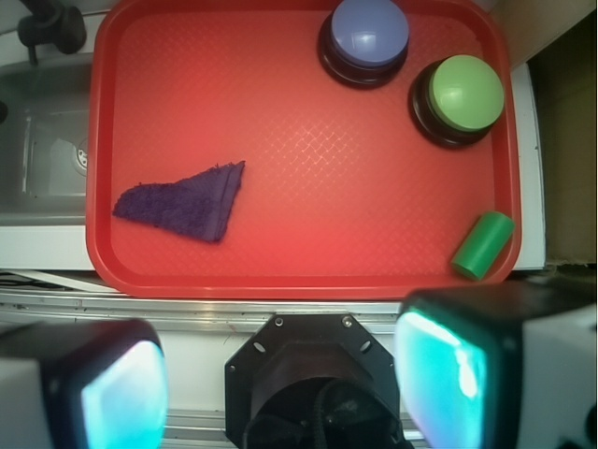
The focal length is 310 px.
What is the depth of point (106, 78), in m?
0.29
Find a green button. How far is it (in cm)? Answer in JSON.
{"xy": [464, 93], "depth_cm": 27.3}
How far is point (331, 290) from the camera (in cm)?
28.2
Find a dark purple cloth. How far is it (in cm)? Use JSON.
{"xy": [187, 202], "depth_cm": 28.1}
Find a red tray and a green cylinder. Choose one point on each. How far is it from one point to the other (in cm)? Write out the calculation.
Red tray: at (300, 281), depth ~ 28.7 cm
Green cylinder: at (483, 244), depth ~ 27.6 cm
Offset across the image ~ 17.2 cm
Depth offset = 28.7 - 27.6 = 1.1 cm
Distance = sqrt(offset across the image**2 + depth offset**2) = sqrt(17.2**2 + 1.1**2) = 17.2 cm
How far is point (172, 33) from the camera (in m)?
0.30
